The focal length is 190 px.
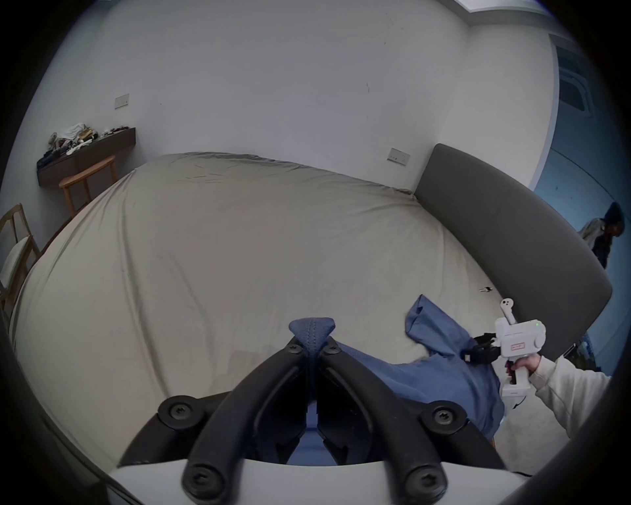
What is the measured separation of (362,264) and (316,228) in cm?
19.6

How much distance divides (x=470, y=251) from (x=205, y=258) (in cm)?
120.6

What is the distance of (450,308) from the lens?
0.468m

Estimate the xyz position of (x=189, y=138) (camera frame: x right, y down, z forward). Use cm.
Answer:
(-85.6, -78.2, 92.3)

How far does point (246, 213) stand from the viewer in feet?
1.907

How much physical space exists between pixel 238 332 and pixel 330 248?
1.142ft

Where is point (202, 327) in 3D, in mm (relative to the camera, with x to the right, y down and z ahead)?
(-201, 132, 277)

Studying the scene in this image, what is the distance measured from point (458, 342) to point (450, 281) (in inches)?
11.66

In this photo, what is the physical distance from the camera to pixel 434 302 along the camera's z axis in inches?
18.68

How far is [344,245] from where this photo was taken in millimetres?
579

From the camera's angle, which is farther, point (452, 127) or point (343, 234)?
point (452, 127)

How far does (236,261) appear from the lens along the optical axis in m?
0.419

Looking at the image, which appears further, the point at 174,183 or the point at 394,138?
the point at 394,138

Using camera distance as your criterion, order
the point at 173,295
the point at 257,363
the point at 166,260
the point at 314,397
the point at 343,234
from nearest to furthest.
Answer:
the point at 314,397, the point at 257,363, the point at 173,295, the point at 166,260, the point at 343,234

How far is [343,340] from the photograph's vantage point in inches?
13.14

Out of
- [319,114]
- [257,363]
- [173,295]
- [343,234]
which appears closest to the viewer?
[257,363]

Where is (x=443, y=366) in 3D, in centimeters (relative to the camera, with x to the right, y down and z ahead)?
(27.7, 24.5, 29.6)

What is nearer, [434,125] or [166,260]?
[166,260]

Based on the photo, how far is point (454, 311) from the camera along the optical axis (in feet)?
1.516

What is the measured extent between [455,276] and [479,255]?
358 millimetres

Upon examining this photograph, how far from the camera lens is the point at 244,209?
0.599 metres

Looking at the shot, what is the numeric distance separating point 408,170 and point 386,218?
2.489 feet

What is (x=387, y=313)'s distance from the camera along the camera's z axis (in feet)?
1.341
